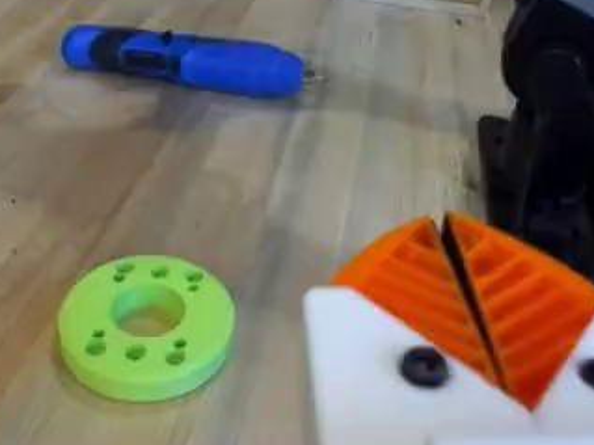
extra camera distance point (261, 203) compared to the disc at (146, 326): 10.6 centimeters
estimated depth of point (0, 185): 44.4 centimeters
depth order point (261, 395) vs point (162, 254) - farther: Point (162, 254)
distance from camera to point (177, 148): 50.5 centimeters
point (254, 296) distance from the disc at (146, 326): 6.6 centimeters
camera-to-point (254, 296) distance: 39.2 centimeters
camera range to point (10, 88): 54.5 centimeters
